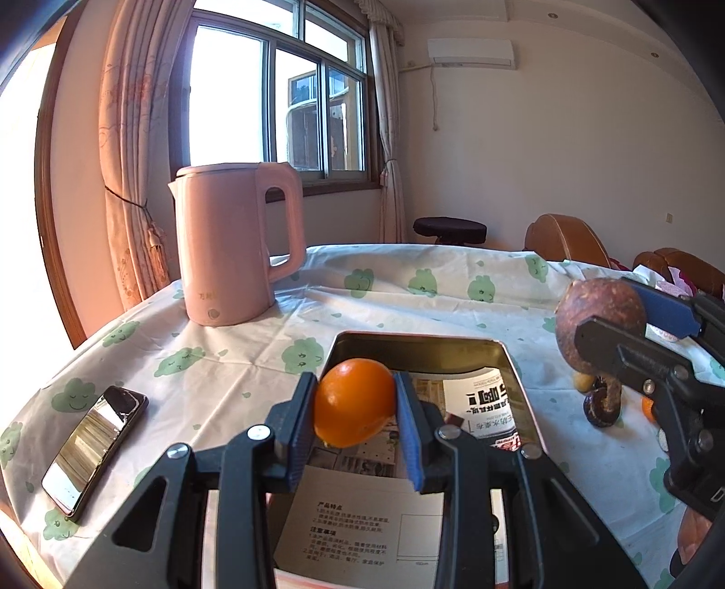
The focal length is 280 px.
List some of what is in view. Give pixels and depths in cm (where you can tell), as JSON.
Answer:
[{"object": "phone", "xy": [92, 449]}, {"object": "stool", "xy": [449, 226], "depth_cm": 193.9}, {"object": "pink kettle", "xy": [235, 244], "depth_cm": 32.4}, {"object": "open metal tin", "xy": [419, 345], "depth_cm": 23.9}]

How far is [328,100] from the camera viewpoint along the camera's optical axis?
4.900 feet

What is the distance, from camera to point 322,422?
4.01 inches

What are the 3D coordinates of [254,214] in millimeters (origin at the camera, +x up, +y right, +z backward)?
(125, -130, -330)

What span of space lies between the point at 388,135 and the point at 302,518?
2.432 m

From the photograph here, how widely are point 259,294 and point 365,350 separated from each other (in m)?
0.195

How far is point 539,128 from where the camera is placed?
1598 mm

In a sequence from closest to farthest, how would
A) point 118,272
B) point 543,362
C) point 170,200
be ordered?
point 543,362 < point 118,272 < point 170,200

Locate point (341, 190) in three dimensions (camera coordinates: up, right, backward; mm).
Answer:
(822, -88, -1781)

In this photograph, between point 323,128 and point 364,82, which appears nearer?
point 323,128

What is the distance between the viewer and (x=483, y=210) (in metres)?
2.186

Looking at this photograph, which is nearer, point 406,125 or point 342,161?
point 342,161

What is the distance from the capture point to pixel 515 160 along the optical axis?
1.845 m

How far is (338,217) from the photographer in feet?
5.934

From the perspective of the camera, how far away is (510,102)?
1611 millimetres

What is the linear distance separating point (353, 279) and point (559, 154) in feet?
8.180

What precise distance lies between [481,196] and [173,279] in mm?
2383

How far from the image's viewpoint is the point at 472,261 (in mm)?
412
